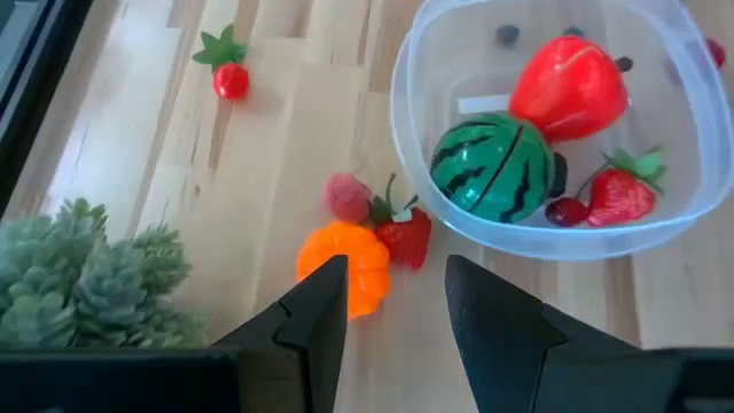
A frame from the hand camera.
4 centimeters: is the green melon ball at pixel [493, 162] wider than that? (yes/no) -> Yes
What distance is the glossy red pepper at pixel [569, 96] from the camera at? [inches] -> It's 7.8 inches away.
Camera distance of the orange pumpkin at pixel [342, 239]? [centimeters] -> Somewhere near 19.6 centimeters.
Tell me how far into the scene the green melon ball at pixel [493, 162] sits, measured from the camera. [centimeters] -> 17.3 centimeters from the camera.
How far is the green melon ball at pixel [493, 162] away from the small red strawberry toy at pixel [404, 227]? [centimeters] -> Around 5.9 centimeters, point to point.
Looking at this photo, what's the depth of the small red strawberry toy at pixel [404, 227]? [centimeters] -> Around 20.3 centimeters.
